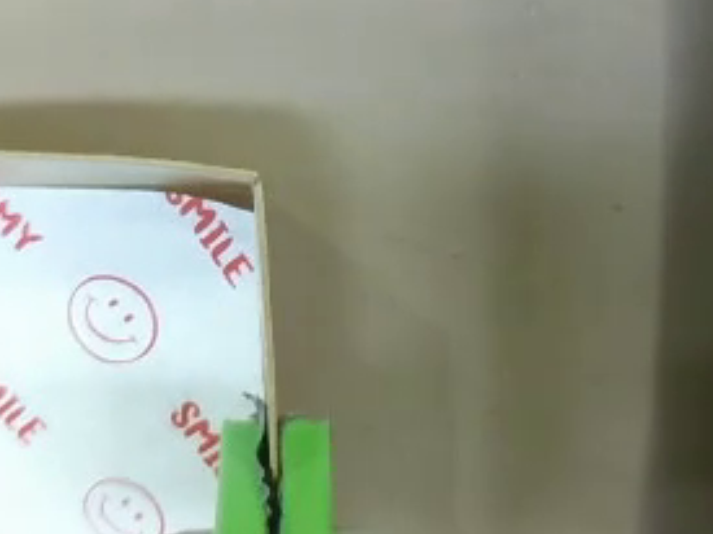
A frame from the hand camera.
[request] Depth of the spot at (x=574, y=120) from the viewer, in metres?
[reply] 0.151 metres
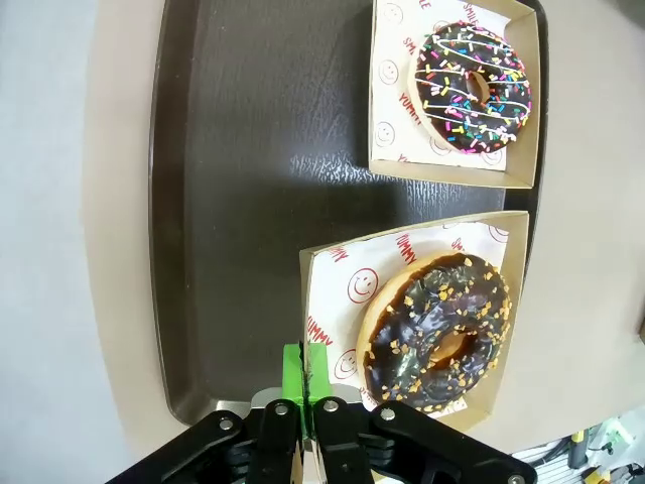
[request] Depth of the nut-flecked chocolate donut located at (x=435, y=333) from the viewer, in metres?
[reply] 0.156 metres
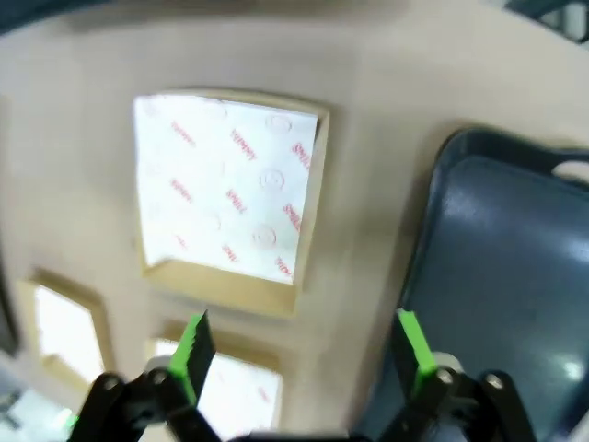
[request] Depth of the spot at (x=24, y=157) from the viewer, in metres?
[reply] 0.272 metres
